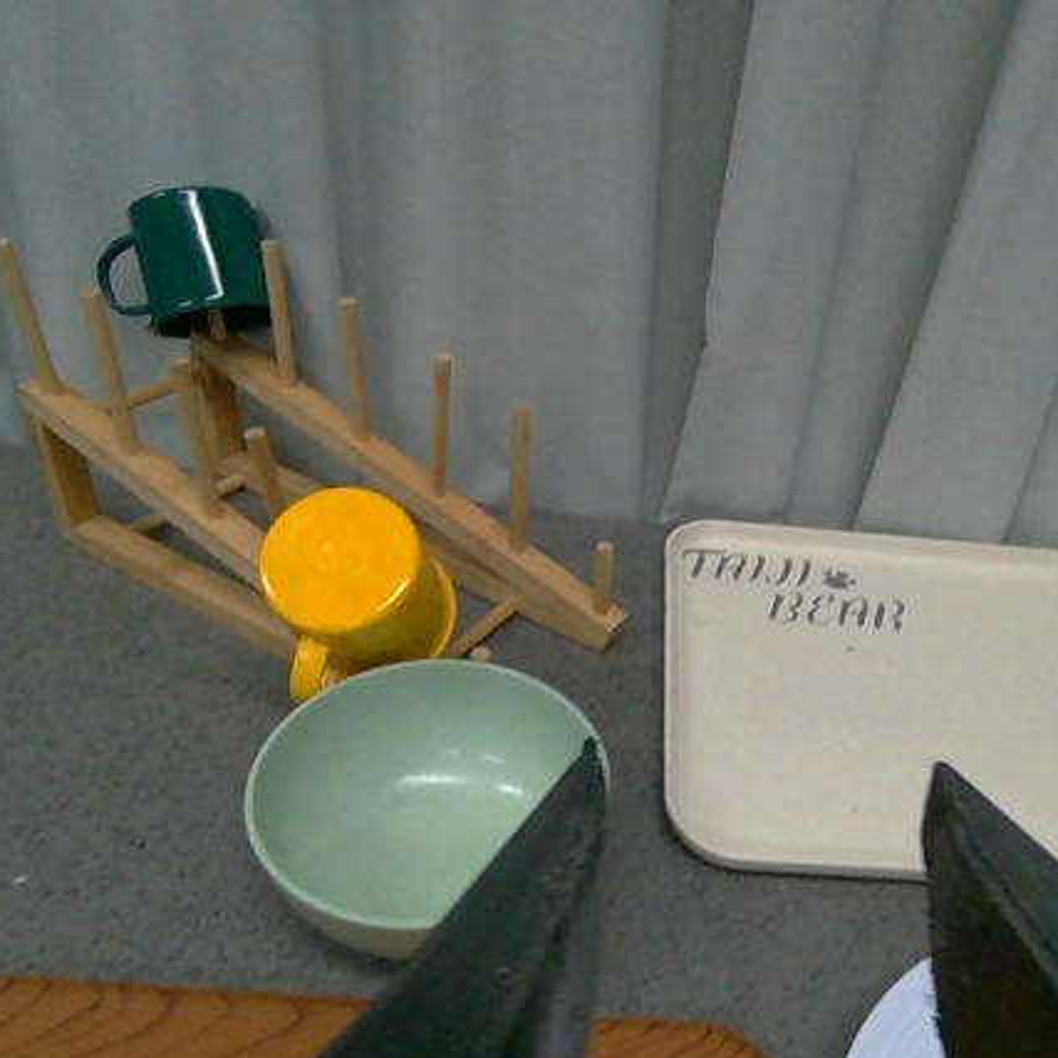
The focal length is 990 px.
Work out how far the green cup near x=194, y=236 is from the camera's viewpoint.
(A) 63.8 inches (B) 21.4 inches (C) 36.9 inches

B

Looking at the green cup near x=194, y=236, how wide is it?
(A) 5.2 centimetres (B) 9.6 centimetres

B

